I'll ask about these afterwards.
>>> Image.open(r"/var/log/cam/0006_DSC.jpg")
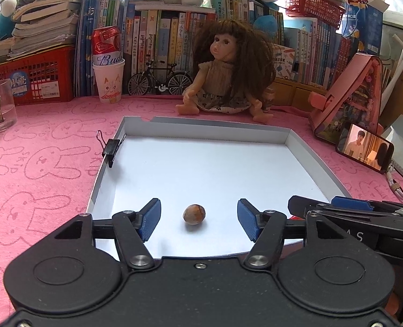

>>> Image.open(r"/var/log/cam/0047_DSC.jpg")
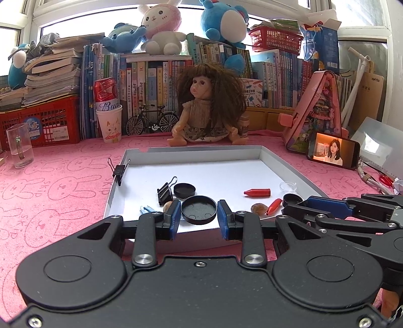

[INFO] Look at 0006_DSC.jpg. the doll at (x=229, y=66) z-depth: 0.40 m
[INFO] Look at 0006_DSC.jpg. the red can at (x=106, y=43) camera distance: 0.33 m
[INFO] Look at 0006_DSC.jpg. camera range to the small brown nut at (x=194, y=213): 0.18 m
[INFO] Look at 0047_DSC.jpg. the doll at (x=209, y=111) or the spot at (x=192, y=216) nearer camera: the spot at (x=192, y=216)
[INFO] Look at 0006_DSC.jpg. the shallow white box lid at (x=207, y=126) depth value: 0.32 m
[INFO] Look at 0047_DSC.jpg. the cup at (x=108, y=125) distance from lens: 0.46 m
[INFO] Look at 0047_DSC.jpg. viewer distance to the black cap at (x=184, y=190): 0.28 m
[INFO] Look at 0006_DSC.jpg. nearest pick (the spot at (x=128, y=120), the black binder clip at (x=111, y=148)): the black binder clip at (x=111, y=148)
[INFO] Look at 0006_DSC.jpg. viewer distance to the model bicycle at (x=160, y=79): 0.48 m
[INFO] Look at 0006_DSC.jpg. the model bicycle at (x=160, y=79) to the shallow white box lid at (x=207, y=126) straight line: 0.25 m
